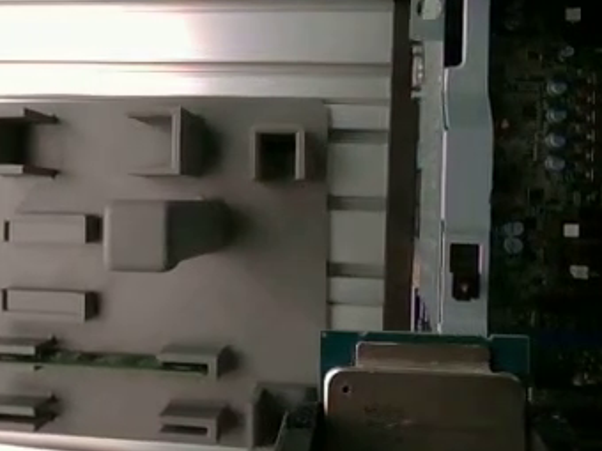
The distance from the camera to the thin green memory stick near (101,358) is 0.42 m.
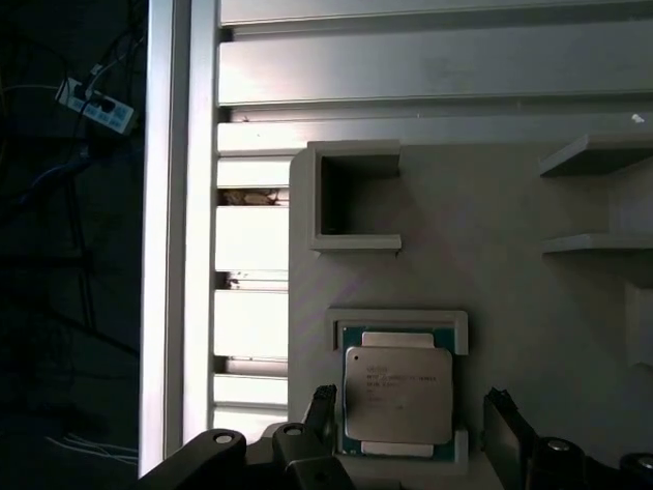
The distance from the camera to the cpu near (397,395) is 0.16 m.
